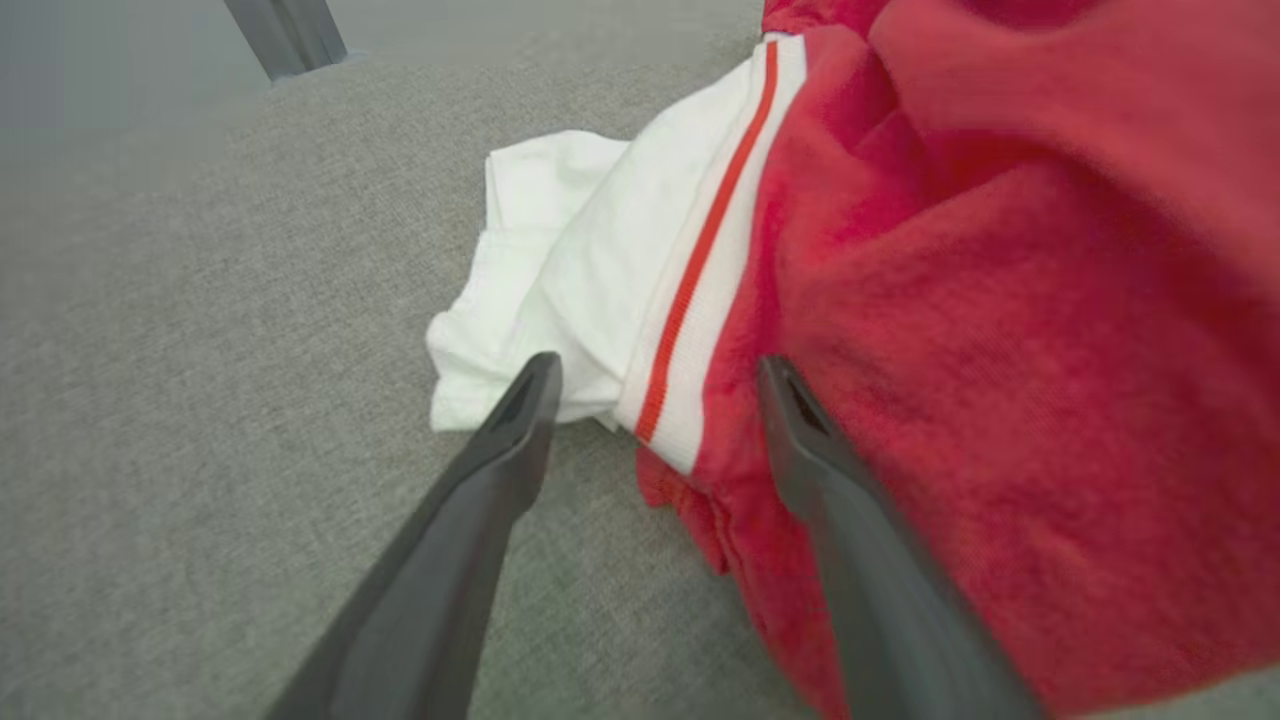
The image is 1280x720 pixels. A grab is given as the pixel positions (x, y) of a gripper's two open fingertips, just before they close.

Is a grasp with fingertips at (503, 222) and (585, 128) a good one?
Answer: No

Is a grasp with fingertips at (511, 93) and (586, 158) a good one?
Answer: No

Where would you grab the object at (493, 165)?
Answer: [[513, 132], [589, 216]]

